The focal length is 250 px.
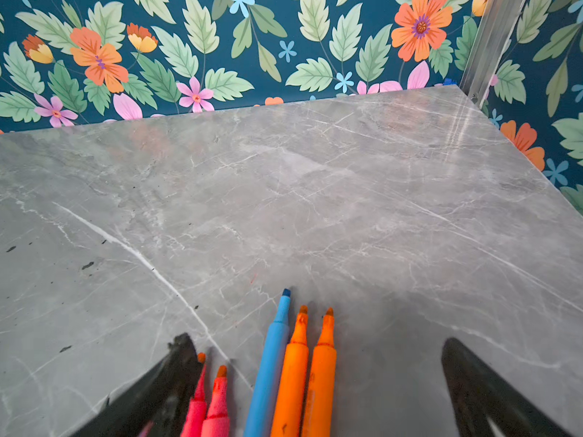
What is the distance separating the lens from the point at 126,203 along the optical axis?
0.979 ft

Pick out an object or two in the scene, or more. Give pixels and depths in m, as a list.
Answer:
- blue pen (272,359): 0.157 m

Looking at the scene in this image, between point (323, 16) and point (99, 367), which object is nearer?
point (99, 367)

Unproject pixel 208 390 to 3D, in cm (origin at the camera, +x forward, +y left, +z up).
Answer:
(16.7, 5.2, -10.3)

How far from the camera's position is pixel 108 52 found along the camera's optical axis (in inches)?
15.56

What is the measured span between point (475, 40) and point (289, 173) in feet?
1.161

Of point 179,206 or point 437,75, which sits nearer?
point 179,206

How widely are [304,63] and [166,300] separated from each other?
1.190 feet

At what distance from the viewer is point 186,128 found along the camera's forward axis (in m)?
0.387

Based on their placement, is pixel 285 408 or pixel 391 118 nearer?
pixel 285 408

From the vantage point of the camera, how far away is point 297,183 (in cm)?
27.5

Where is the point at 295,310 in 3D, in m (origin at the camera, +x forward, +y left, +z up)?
(0.188, -0.005, -0.065)

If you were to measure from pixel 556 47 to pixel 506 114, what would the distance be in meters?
0.097

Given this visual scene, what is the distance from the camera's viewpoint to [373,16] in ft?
1.105

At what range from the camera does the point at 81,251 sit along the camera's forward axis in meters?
0.262

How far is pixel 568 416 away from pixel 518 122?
350 millimetres

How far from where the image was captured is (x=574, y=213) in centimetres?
19.6

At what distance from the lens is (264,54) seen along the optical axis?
1.252 feet
